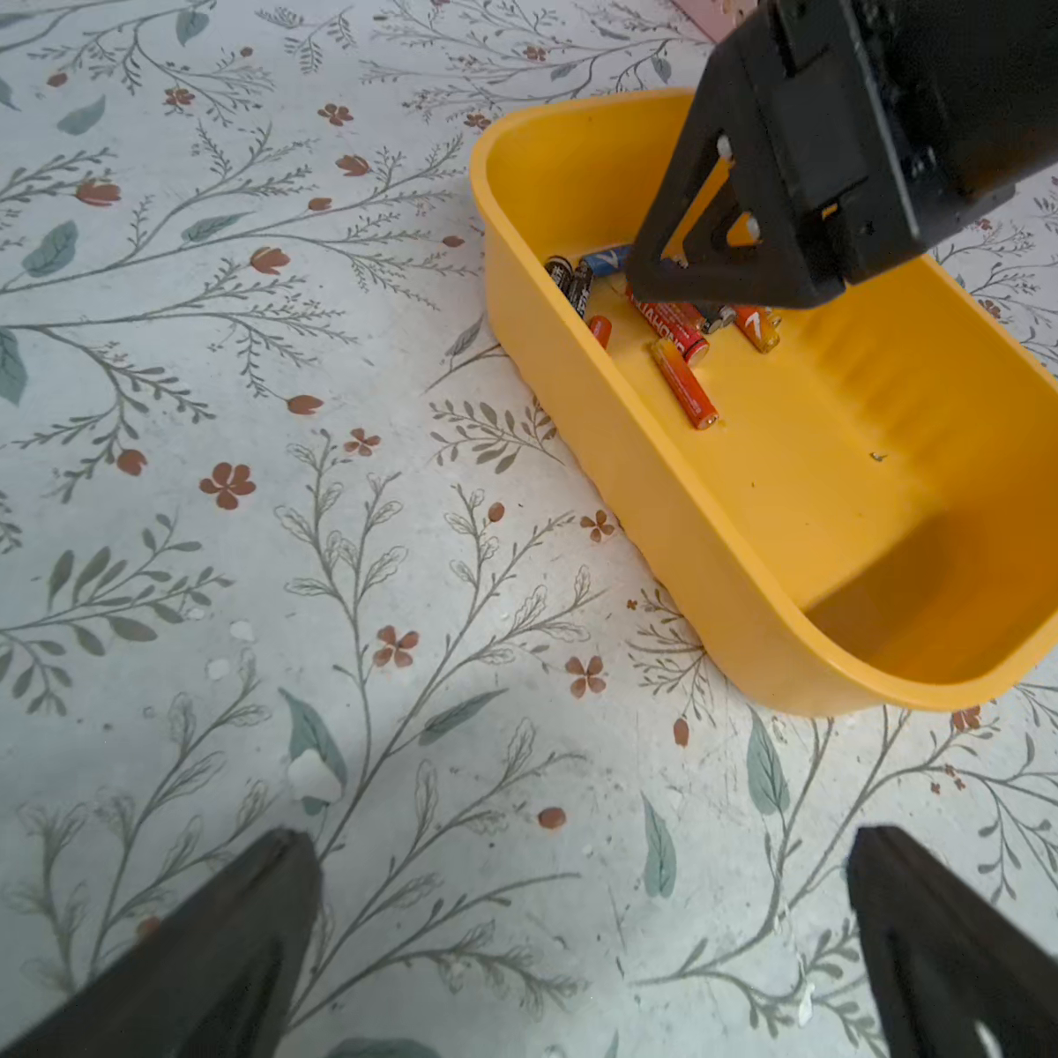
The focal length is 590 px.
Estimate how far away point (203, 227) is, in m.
0.247
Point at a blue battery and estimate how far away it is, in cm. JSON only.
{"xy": [607, 262], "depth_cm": 27.8}
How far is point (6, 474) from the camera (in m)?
0.184
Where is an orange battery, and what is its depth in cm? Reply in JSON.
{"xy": [689, 394], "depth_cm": 24.9}
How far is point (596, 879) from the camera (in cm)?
17.0
